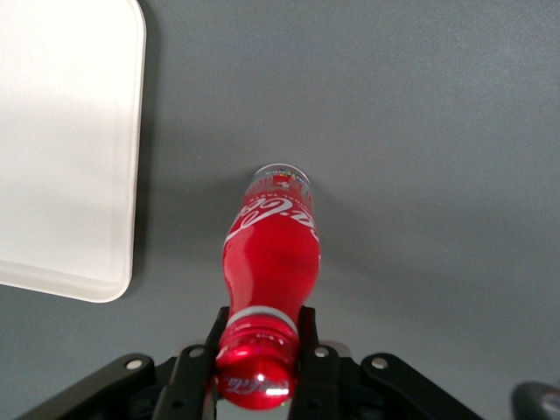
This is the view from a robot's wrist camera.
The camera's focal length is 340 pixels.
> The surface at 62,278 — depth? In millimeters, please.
313 millimeters.
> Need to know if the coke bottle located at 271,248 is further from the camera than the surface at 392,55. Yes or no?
No.
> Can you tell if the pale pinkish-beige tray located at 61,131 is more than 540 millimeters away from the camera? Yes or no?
No.
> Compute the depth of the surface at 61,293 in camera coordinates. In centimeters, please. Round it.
31 centimeters.
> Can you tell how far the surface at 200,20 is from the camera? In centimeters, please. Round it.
23 centimeters.
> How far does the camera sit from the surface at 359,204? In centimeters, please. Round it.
28 centimeters.
